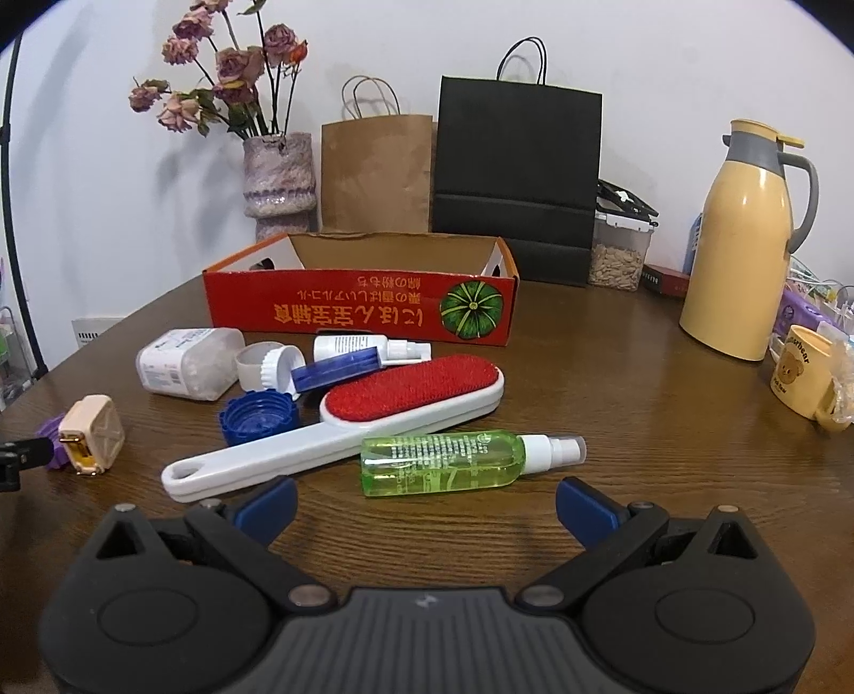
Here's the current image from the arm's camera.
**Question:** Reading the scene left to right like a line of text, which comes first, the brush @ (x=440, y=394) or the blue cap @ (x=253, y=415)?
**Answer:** the blue cap

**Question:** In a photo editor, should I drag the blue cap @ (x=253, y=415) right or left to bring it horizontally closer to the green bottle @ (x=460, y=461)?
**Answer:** right

